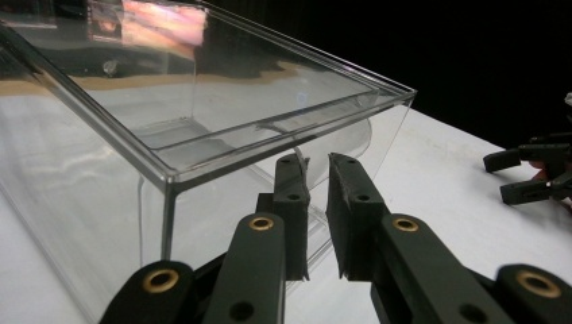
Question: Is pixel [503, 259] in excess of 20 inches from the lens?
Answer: no

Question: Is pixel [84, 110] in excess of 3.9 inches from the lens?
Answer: no

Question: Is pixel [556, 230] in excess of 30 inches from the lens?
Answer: no

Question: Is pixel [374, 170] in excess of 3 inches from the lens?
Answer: yes

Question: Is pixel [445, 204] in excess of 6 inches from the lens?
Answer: yes

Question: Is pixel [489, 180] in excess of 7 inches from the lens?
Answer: yes

